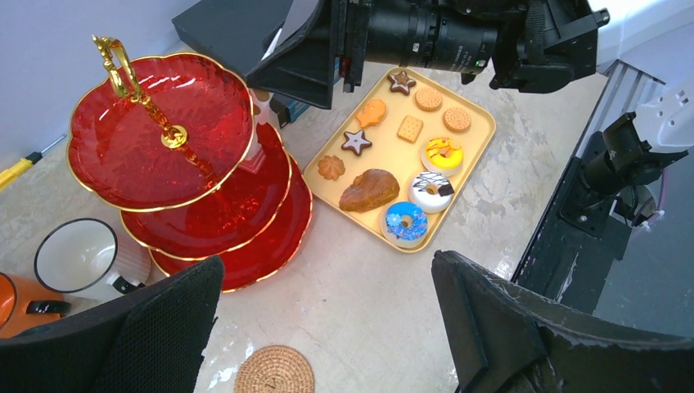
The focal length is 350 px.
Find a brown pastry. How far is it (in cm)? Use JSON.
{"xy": [371, 190], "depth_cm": 53.5}
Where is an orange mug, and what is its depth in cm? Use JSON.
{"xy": [16, 303], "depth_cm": 38.6}
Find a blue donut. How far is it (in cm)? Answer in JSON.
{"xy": [405, 221], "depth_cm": 51.8}
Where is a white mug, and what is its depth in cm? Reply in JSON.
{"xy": [77, 254], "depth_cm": 45.3}
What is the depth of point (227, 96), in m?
0.33
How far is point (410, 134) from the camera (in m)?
0.59
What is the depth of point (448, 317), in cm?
13.2
